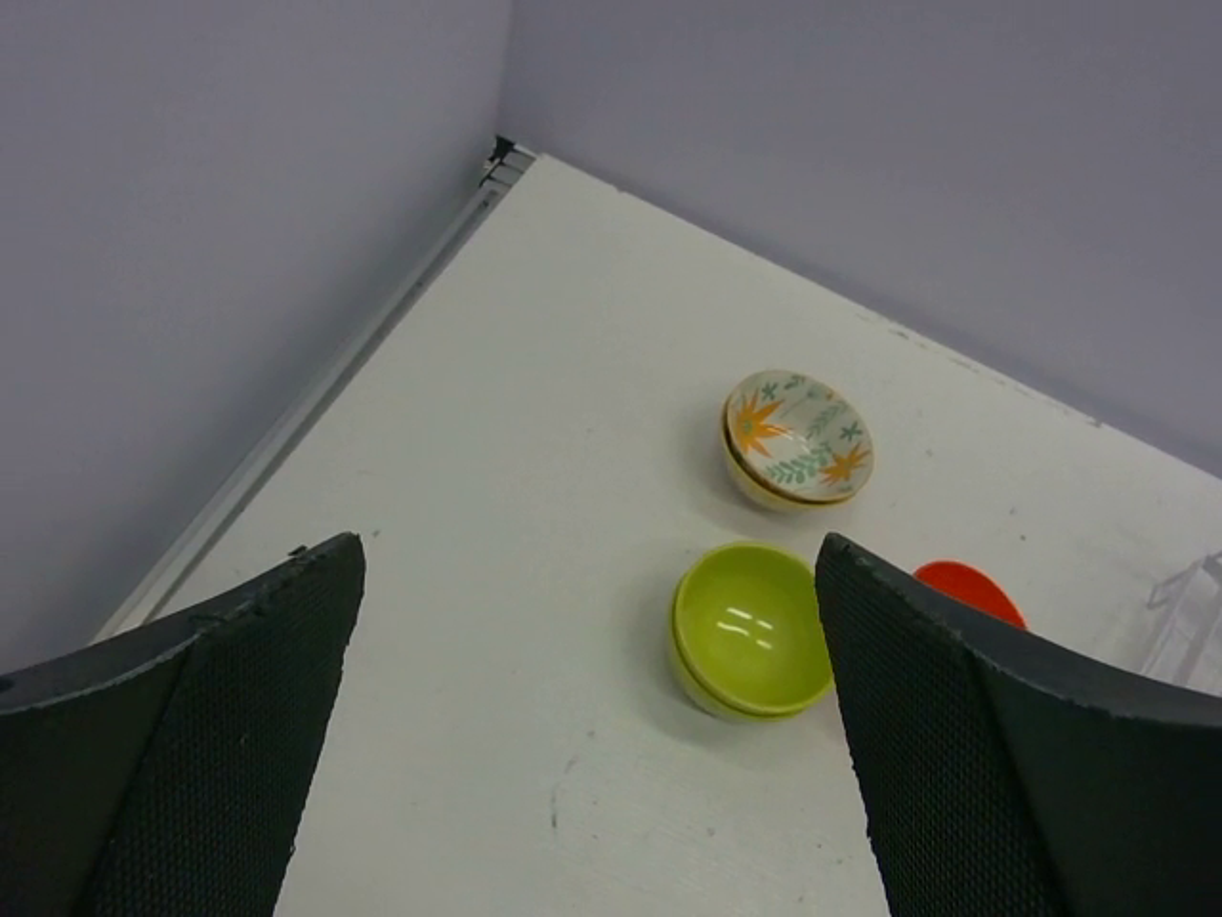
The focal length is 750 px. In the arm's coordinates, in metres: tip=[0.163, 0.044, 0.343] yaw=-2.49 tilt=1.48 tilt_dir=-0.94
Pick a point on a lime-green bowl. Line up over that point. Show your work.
Lime-green bowl: at (749, 631)
Where the gripper would land: (446, 858)
Error right in the picture ≈ 0.184 m
Error up in the picture ≈ 0.142 m
Picture right, in the arm's axes = (cos(yaw), sin(yaw)) = (cos(-2.49), sin(-2.49)) = (-0.795, -0.606)
Picture up, in the arm's axes = (-sin(yaw), cos(yaw)) = (0.606, -0.795)
Move = error right * picture right + error up * picture up = 0.184 * (-0.795, -0.606) + 0.142 * (0.606, -0.795) = (-0.060, -0.224) m
New position = tip + move = (0.163, 0.044) + (-0.060, -0.224) = (0.103, -0.180) m
Length of the move = sqrt((-0.060)^2 + (-0.224)^2) = 0.232 m
Lined up to begin with (within 0.02 m)? 0.232 >= 0.02, so no
